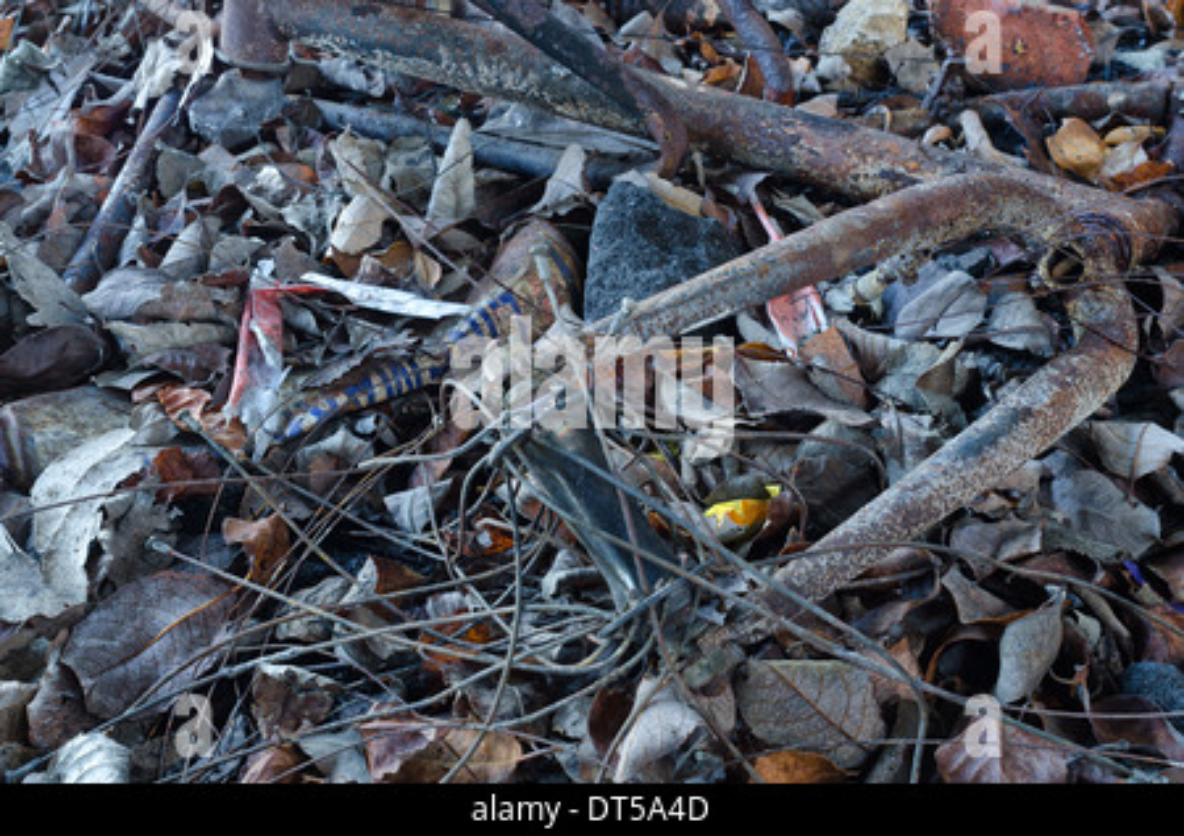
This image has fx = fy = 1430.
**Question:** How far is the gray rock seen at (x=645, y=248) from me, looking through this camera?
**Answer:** About 729 mm

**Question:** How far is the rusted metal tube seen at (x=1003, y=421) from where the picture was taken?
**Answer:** About 617 mm

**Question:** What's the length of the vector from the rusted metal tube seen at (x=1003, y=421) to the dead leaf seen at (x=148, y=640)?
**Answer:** About 384 mm

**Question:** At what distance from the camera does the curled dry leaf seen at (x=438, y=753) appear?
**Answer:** About 559 mm

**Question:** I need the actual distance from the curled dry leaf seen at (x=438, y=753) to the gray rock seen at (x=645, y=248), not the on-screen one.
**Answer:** About 290 mm

